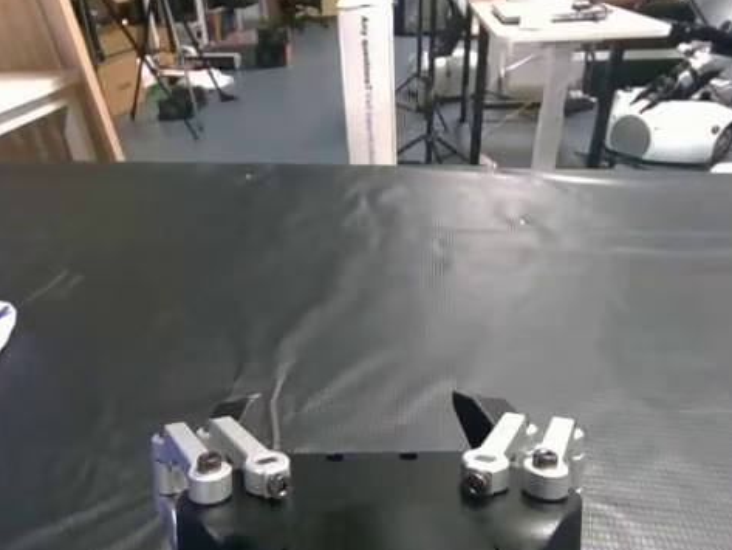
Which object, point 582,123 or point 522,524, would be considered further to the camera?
point 582,123

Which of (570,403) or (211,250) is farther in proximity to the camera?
(211,250)

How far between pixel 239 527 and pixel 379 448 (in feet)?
0.45

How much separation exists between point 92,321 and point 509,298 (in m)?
0.30

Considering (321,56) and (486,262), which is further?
(321,56)

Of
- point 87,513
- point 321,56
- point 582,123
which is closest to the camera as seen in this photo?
point 87,513

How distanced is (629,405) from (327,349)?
0.17 meters

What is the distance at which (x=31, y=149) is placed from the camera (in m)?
1.54

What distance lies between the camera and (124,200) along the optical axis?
518 mm

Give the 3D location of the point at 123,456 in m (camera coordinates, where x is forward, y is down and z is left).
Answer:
(0.256, 0.094, 0.127)

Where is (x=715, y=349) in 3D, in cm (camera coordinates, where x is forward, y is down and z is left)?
(30.9, 4.4, -20.5)

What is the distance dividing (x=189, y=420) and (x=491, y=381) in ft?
0.56

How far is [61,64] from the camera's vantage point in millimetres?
1408

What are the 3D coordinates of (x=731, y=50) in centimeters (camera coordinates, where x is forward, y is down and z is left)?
(123.7, -52.1, -84.8)

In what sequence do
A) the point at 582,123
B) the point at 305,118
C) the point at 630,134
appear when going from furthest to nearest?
the point at 305,118, the point at 582,123, the point at 630,134

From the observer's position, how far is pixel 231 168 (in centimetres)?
57.7

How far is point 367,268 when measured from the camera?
39.5 cm

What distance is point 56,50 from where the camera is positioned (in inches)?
55.03

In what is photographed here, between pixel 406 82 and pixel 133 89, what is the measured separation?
2.06 m

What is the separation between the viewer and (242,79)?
14.947ft

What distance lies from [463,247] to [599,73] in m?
3.59

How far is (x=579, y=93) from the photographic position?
3513mm

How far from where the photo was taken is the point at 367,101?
114.8 cm
